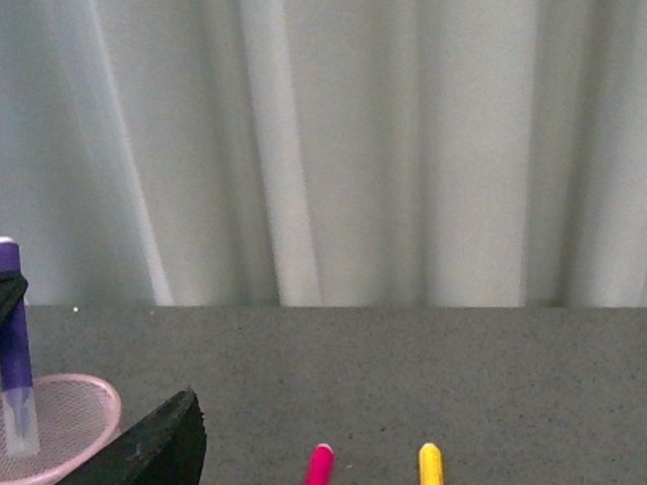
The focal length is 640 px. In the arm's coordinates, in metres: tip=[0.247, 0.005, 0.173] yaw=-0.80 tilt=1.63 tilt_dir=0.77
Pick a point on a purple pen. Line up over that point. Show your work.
Purple pen: pixel (13, 339)
Spot straight below the gripper: below the picture
Offset right in the picture ≈ -0.225 m
Offset up in the picture ≈ 0.212 m
Picture right, in the arm's axes = (cos(yaw), sin(yaw)) = (cos(-0.80), sin(-0.80)) = (0.697, -0.717)
Picture up, in the arm's axes = (-sin(yaw), cos(yaw)) = (0.717, 0.697)
Move = offset right × picture right + offset up × picture up = -0.225 × (0.697, -0.717) + 0.212 × (0.717, 0.697) = (-0.005, 0.309) m
Target = tip + move = (0.247, 0.005) + (-0.005, 0.309) = (0.242, 0.314) m
Distance to move = √((-0.005)² + 0.309²) = 0.309 m
Lined up to begin with (within 0.02 m)? 0.309 ≥ 0.02, so no
